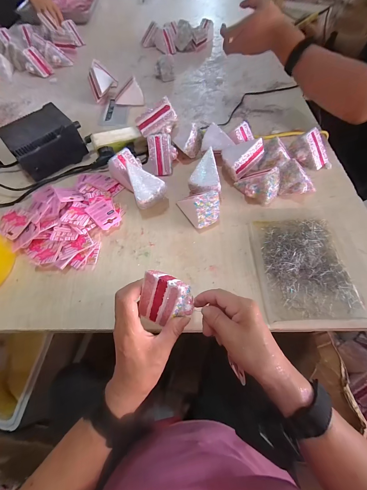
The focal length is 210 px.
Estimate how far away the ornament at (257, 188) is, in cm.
45.5
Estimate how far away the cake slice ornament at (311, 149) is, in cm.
50.8
